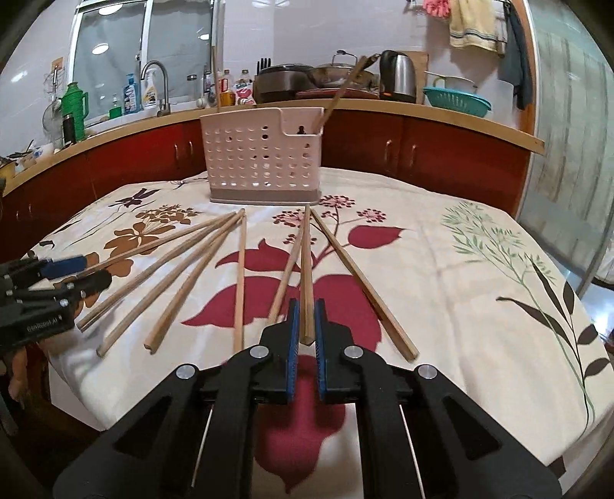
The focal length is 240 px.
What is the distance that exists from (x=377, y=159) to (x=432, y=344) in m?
0.65

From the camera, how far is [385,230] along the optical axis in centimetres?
28.8

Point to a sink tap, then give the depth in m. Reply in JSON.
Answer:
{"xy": [166, 91], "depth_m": 0.935}

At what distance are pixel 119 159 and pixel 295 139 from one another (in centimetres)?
76.8

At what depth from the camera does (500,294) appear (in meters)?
0.18

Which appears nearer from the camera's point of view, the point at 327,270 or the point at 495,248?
the point at 327,270

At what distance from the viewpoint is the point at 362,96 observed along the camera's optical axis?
0.87 metres

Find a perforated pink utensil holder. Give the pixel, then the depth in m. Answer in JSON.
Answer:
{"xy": [262, 157], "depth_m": 0.318}

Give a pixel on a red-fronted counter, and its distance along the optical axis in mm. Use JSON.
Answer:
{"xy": [422, 154], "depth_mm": 584}

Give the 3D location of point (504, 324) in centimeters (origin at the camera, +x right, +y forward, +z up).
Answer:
(17.7, 14.9, -6.9)

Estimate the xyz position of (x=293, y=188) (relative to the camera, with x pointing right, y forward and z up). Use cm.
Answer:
(-2.1, 34.0, 8.6)

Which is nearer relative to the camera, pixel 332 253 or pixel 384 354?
pixel 384 354

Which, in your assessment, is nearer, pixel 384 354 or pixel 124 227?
pixel 384 354

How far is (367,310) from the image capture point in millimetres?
178

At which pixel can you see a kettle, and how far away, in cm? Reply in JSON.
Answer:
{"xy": [399, 75], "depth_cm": 63.2}

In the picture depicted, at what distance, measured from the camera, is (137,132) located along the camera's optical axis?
0.63m

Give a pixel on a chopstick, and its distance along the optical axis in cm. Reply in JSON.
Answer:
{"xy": [306, 269], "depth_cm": 20.3}

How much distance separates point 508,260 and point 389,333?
0.22 m

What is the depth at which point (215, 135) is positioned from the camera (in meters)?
0.31

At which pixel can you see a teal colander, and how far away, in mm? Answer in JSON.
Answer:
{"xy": [456, 100], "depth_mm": 619}

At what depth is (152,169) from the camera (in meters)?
0.74

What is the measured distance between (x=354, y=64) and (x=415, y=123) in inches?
19.58

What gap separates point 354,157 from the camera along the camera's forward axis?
29.13 inches
